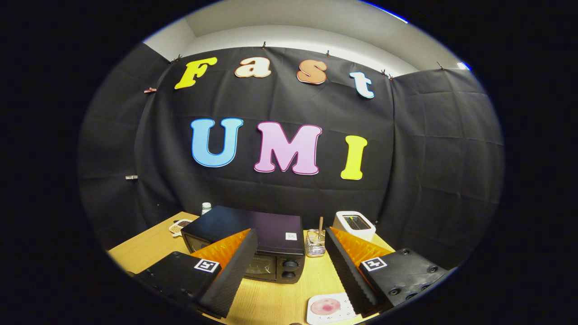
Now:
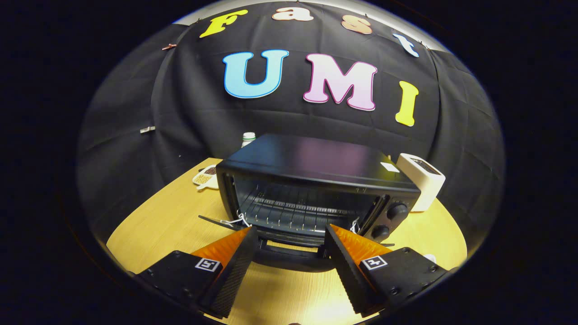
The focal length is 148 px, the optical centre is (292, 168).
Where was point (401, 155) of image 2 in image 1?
[336, 213]
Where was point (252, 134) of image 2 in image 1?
[208, 204]
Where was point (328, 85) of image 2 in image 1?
[274, 155]
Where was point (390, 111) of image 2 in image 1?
[335, 170]
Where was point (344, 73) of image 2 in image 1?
[289, 140]
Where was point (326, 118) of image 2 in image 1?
[274, 185]
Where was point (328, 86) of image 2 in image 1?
[275, 156]
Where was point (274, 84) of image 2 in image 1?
[230, 156]
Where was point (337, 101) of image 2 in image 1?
[283, 169]
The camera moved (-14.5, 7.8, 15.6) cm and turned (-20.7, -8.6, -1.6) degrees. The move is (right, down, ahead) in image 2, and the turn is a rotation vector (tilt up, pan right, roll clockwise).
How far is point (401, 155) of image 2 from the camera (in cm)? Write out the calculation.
Match in image 1: (336, 213)
Lens distortion: too large to triangulate
Estimated depth ≈ 47.2 cm
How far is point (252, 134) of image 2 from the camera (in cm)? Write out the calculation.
Match in image 1: (208, 204)
Lens distortion: too large to triangulate
Estimated depth ≈ 46.7 cm
